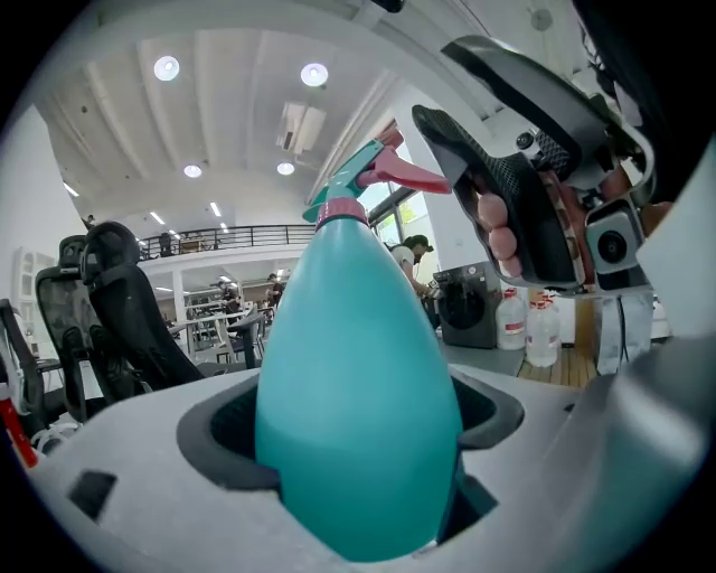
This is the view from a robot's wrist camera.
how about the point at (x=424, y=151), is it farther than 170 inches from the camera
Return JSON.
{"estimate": false}

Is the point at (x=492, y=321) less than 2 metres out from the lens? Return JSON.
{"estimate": true}

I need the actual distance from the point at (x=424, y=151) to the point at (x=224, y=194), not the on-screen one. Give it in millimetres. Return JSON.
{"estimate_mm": 5875}

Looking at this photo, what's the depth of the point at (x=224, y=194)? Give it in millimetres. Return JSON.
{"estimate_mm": 4236}

